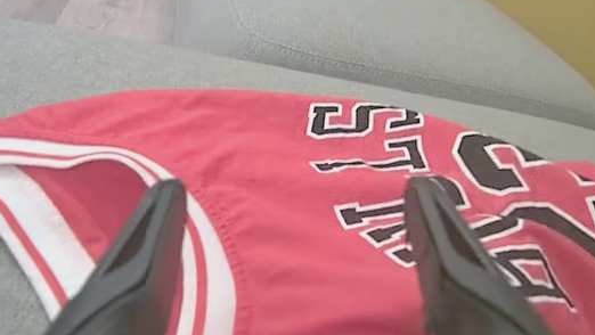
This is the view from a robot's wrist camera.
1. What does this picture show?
A red sports-style jersey with black and white lettering lies on a grey upholstered surface, with two dark gripper fingers in the foreground.
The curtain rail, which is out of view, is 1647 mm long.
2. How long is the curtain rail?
1647 mm
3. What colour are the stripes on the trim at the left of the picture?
Red and white
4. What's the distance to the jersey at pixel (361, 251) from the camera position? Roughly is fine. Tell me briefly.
Approximately 21 centimeters.
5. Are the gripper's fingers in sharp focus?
No, the gripper's fingers look blurry.
